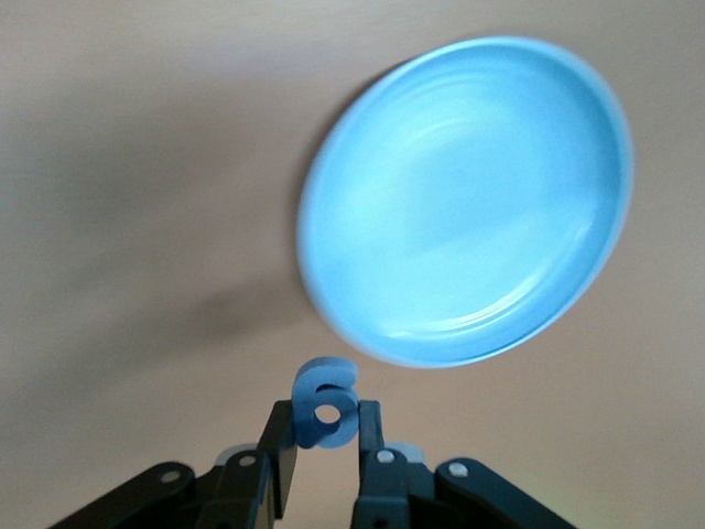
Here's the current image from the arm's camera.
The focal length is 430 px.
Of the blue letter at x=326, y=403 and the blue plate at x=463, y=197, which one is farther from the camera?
the blue plate
